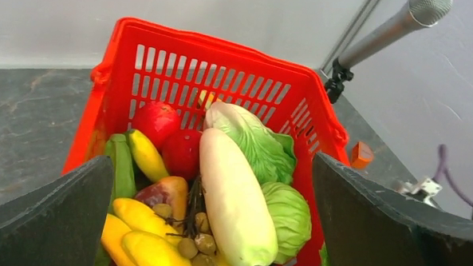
Q: For a two-finger grasp, how wide is the round red fruit located at (x=156, y=121) (mm)?
A: 61
Q: please estimate depth for the round red fruit located at (x=156, y=121)
Measure in mm.
A: 515
Q: Depth reading at the white radish (mm)?
A: 347
Q: The white radish located at (x=238, y=216) to the food located at (x=285, y=202), how far (mm)?
A: 86
